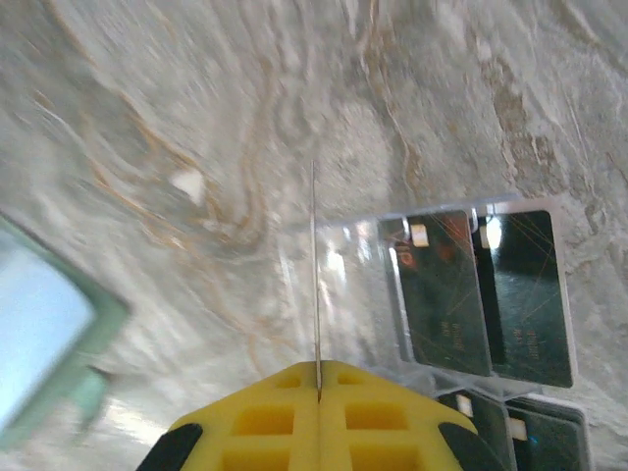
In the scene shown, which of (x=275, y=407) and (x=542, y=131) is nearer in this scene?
(x=275, y=407)

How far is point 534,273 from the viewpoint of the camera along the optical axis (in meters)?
0.18

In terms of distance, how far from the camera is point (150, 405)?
0.24 meters

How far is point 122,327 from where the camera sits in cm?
23.4

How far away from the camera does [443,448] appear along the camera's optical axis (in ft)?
0.18

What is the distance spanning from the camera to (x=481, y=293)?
7.45 inches

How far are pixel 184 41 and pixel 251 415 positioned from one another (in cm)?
23.4

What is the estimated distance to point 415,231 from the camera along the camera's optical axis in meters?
0.20

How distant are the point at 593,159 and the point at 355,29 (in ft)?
0.73

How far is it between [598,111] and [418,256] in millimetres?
237

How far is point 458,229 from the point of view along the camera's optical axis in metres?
0.19

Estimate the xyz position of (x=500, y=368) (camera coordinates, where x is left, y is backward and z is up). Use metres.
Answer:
(-0.095, -0.194, -0.068)

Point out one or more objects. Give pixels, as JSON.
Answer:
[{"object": "thin card", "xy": [315, 275]}]

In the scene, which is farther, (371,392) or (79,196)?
(79,196)

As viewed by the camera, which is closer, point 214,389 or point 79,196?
point 79,196

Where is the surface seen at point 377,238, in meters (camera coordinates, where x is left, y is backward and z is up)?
(-0.044, -0.272, -0.002)

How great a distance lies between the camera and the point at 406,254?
208 mm

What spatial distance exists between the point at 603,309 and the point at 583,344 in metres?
0.04
